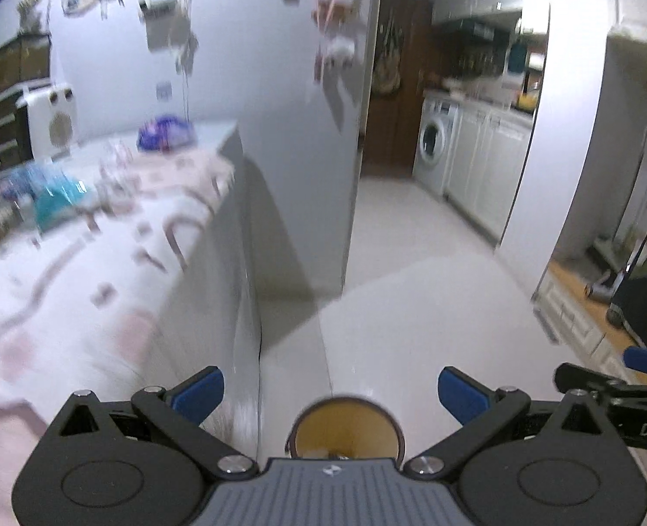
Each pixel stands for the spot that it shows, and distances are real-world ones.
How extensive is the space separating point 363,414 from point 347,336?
0.534 meters

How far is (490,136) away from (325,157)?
4.620 ft

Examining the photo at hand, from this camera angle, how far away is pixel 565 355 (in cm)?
117.2

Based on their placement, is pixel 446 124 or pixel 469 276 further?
pixel 446 124

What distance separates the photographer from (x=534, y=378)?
1.067 metres

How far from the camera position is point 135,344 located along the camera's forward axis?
18.5cm

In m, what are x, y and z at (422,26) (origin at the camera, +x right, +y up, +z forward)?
(0.945, 2.371, 2.474)

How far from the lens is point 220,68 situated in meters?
0.885

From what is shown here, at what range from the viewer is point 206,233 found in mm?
392

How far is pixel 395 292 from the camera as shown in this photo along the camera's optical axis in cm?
150.2

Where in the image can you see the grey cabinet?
(227, 280)

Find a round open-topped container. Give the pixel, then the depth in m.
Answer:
[347,427], 0.749 m

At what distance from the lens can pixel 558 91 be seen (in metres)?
1.177

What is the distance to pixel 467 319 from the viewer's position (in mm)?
1369

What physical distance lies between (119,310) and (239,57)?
98.4 centimetres

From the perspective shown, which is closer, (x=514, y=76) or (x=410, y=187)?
(x=514, y=76)

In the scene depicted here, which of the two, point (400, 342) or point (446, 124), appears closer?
point (400, 342)

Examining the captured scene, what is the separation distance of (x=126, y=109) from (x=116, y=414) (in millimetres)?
1182

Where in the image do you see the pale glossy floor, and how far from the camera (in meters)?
(419, 303), 1.443 meters

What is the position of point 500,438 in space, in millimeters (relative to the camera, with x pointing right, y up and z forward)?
(47, -45, 67)
